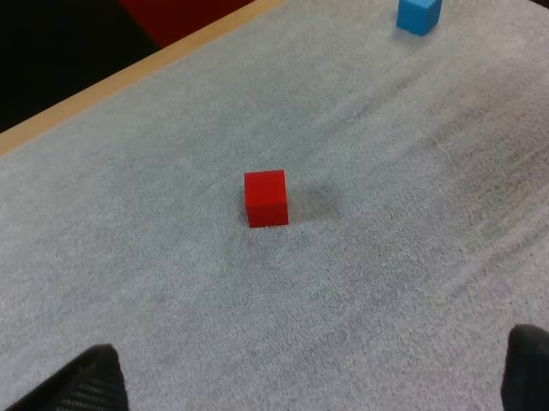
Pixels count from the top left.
Compare the depth of the red cube at (267, 198) and the blue cube at (419, 14). Which is farther? blue cube
Can the hand, opened 2 centimeters, get around the red cube at (267, 198)? (Y/N) N
